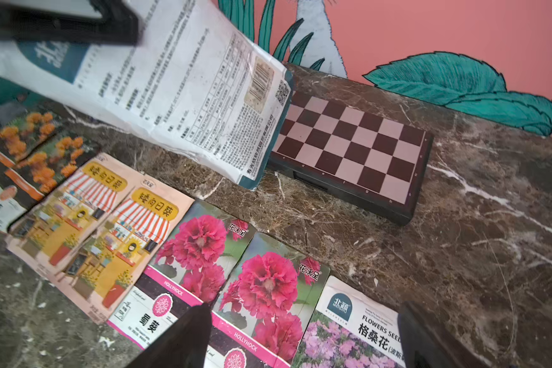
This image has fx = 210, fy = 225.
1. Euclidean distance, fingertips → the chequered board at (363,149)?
It measures 10.3 inches.
